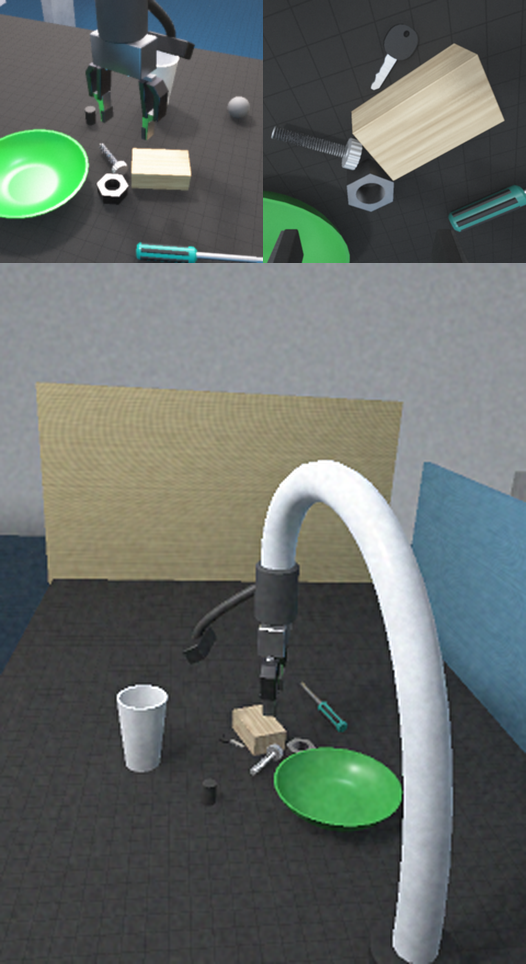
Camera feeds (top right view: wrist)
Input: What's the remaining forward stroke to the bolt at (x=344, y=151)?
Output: 7.8 centimeters.
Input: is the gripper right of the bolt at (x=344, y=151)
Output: Yes.
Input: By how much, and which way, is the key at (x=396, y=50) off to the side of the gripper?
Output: 1.9 centimeters to the right.
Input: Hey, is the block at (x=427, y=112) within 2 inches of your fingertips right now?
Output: No.
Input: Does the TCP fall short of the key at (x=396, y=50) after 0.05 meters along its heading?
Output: Yes.
